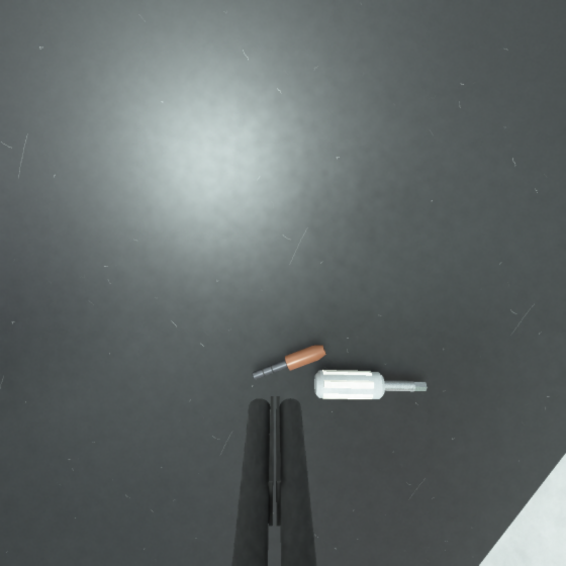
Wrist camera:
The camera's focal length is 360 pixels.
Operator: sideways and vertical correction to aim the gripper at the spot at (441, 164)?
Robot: right: 11.2 centimeters, then up: 7.4 centimeters
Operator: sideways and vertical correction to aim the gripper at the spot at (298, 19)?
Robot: right: 1.5 centimeters, then up: 15.5 centimeters
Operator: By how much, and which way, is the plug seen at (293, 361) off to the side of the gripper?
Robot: right: 1.4 centimeters
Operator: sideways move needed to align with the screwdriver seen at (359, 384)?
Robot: right: 6.4 centimeters
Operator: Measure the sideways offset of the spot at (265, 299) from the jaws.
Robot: left: 0.8 centimeters
